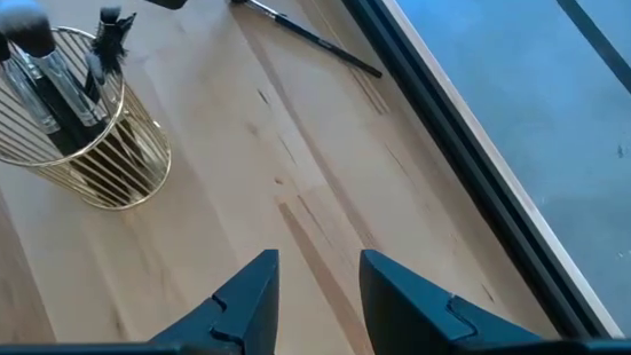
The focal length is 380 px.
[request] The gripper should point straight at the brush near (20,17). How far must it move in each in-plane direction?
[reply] You'd go 0.14 m left and 0.08 m up.
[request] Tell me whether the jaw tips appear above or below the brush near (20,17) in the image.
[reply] The jaw tips appear below the brush near (20,17) in the image.
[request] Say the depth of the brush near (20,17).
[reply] That's 0.18 m.
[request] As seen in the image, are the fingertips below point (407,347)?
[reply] No.
